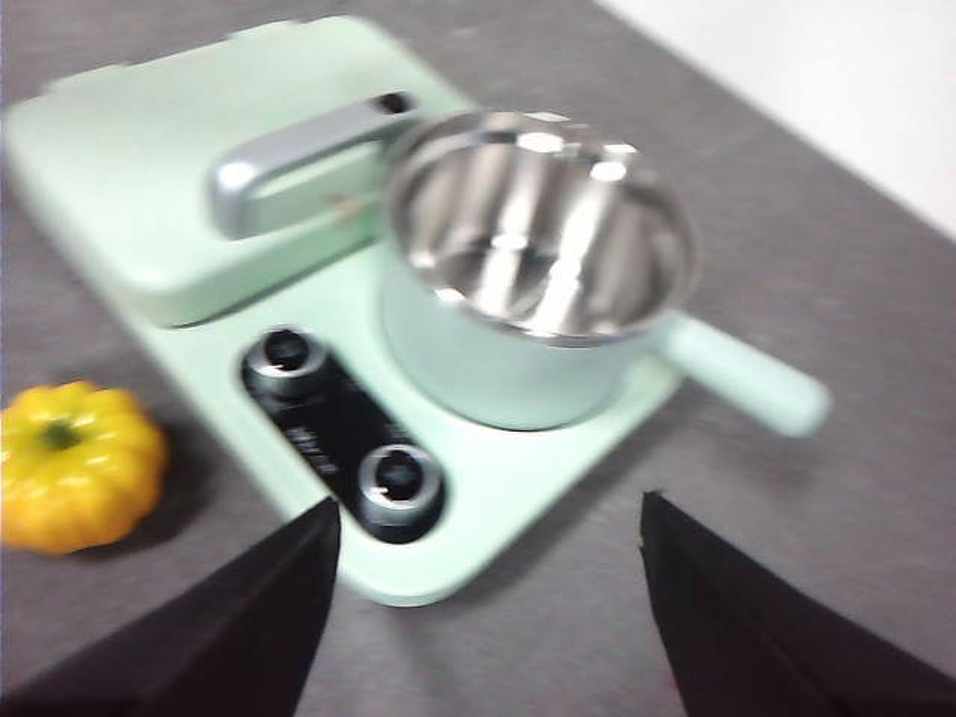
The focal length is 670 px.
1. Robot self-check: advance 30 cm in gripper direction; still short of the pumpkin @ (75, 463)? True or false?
false
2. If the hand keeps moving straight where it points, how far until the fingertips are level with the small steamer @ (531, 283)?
27.2 cm
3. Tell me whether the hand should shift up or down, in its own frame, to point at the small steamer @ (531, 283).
down
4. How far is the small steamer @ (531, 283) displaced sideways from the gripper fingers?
2.3 cm right
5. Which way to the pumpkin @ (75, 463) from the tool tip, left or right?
left
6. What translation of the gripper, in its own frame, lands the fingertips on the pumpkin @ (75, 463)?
18.6 cm left, 8.2 cm down and 16.1 cm forward
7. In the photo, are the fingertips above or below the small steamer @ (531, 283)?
below
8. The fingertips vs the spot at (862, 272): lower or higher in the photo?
lower
